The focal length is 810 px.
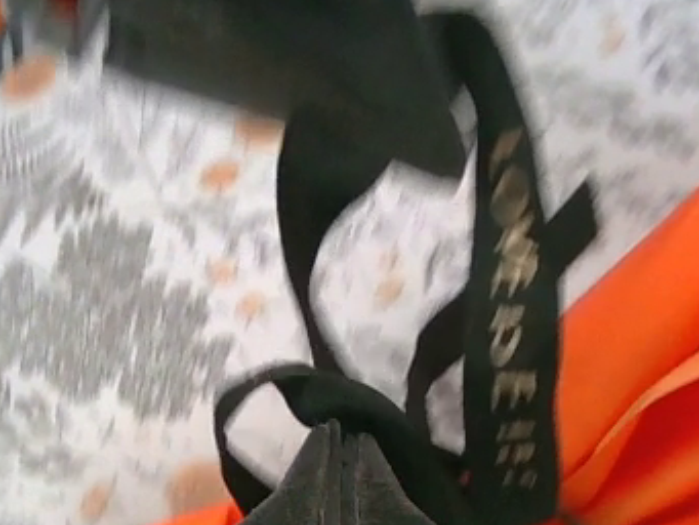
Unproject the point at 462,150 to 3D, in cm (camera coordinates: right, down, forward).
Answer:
(2.5, -2.4, 17.9)

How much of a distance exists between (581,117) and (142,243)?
245 millimetres

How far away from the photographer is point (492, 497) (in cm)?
21.6

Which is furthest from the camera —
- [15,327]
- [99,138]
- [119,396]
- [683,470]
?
[99,138]

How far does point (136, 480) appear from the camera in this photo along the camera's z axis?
14.01 inches

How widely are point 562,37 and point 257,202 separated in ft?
0.658

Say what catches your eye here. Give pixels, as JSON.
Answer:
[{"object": "lettered strand", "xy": [515, 374]}]

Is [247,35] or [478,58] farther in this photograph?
[478,58]

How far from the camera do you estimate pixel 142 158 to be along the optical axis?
1.574ft

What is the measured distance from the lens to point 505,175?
0.613ft

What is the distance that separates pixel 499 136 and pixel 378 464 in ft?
0.304

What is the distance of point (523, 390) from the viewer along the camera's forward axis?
0.672 ft

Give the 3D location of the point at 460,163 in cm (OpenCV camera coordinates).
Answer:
(2.4, -2.1, 17.8)

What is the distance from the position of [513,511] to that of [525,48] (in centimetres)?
32.8

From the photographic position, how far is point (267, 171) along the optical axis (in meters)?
0.456

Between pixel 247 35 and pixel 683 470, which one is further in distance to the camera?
pixel 683 470

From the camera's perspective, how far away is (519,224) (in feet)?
0.621

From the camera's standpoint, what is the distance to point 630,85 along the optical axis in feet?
1.464
